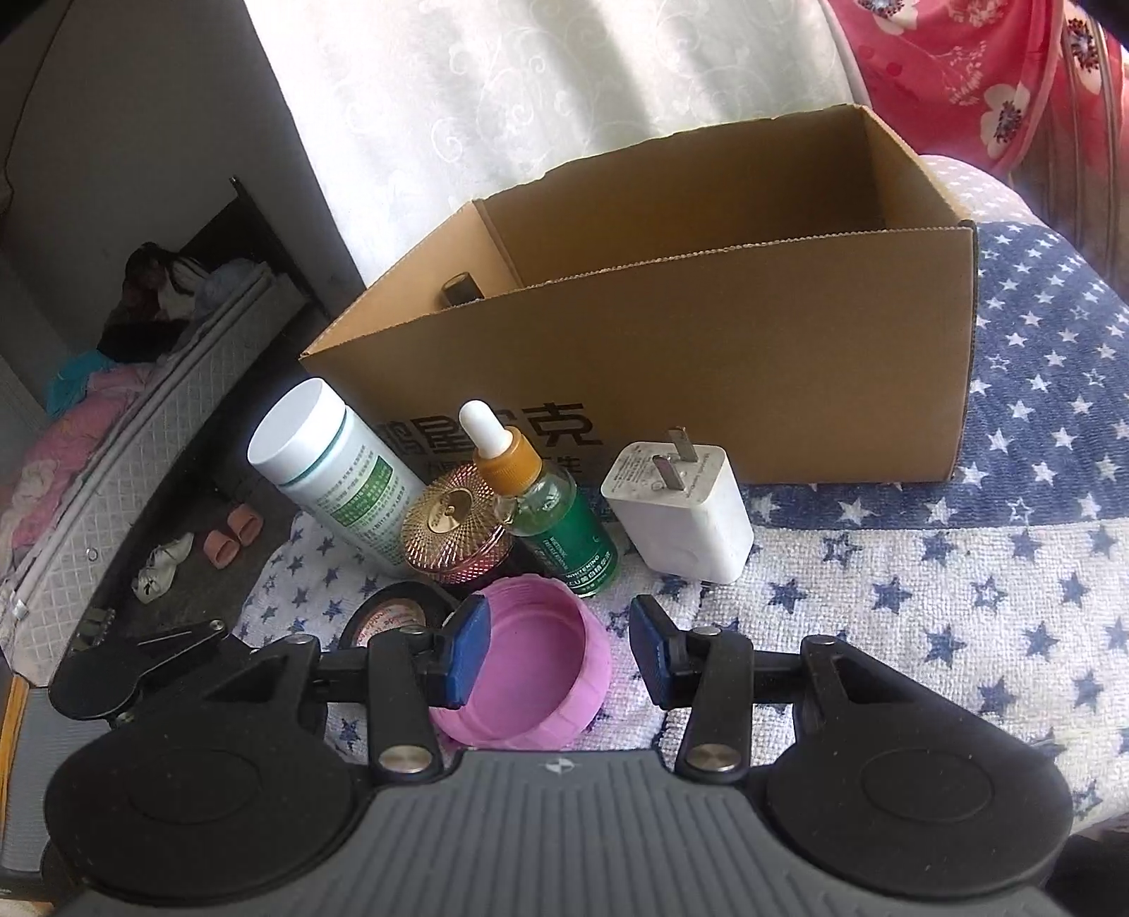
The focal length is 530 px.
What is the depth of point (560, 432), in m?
0.228
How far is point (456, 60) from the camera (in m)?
0.480
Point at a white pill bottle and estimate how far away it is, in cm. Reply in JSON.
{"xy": [311, 447], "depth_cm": 19.8}
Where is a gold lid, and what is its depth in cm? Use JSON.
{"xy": [452, 536], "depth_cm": 20.4}
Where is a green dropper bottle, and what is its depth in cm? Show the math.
Location: (542, 507)
Endpoints: (504, 525), (561, 468)
Size in pixels = √((561 - 504)² + (525 - 468)²) = 81 px
True size ≈ 2.8 cm
Distance = focal length · true size / size in pixels = 530 · 2.8 / 81 = 18.3 cm
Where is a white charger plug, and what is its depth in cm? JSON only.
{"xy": [679, 507], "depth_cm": 15.8}
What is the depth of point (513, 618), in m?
0.199
